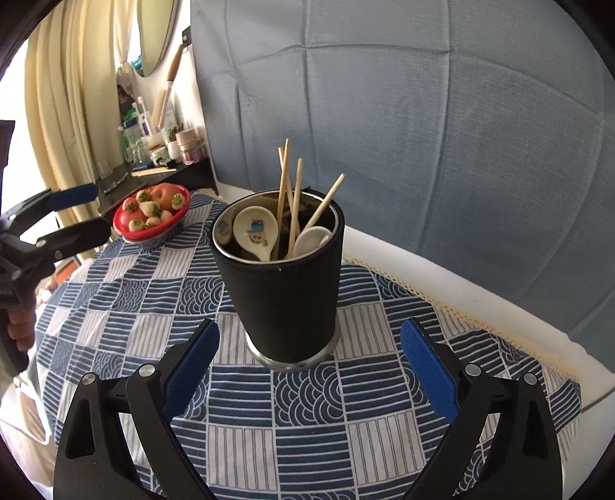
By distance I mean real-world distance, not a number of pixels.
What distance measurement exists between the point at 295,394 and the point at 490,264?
0.312 metres

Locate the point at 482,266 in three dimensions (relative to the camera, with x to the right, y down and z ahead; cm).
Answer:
(25.9, 1.6, 27.8)

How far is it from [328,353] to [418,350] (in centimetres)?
18.1

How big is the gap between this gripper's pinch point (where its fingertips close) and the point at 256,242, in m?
0.115

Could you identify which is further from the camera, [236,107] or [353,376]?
[236,107]

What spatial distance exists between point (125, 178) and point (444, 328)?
966 millimetres

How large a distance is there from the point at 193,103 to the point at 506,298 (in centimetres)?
84.1

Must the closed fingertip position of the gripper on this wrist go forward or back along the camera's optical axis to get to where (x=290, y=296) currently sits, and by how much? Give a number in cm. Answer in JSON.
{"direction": "forward", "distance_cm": 3.5}

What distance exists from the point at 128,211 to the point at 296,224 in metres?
0.373

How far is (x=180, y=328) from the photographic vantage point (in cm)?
28.6

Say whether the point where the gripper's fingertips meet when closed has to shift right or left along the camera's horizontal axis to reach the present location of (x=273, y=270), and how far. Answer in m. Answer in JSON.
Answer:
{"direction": "left", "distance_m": 0.021}

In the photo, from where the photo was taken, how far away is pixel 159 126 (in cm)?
44.7

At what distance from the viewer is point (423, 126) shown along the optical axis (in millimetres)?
234

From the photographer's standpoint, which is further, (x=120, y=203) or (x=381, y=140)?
(x=120, y=203)

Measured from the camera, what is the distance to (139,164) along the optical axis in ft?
2.164

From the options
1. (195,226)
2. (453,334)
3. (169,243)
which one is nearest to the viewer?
(453,334)

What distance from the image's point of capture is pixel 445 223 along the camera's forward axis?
0.289 meters

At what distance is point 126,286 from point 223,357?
25.5 centimetres

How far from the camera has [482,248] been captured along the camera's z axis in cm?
26.6

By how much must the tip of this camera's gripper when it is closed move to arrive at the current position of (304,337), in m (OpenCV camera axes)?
(-0.003, 0.039, 0.082)

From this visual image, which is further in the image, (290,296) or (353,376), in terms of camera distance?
(353,376)

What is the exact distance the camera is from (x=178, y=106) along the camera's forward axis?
1.870 feet

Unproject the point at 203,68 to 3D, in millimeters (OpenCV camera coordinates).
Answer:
(-254, -460, 405)

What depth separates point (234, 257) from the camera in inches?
5.92

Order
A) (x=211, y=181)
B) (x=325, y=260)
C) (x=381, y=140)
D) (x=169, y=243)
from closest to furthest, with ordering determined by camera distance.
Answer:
(x=325, y=260), (x=381, y=140), (x=169, y=243), (x=211, y=181)

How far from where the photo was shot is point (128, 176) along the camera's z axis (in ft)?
2.092

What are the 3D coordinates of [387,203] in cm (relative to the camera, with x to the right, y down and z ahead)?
(12.3, -7.8, 33.9)
